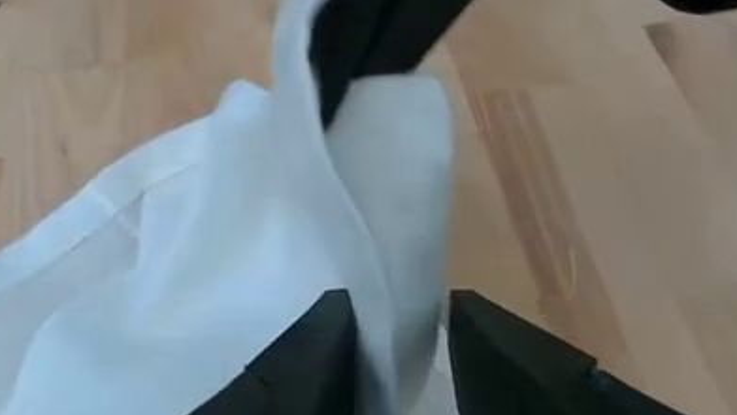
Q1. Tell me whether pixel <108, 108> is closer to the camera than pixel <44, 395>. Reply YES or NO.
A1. NO.

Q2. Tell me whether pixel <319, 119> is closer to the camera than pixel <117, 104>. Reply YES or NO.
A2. YES.

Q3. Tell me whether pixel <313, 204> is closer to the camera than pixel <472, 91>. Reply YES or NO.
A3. YES.

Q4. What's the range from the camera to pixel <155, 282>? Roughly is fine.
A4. 20cm.

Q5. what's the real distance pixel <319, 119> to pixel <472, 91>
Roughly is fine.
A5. 17cm.

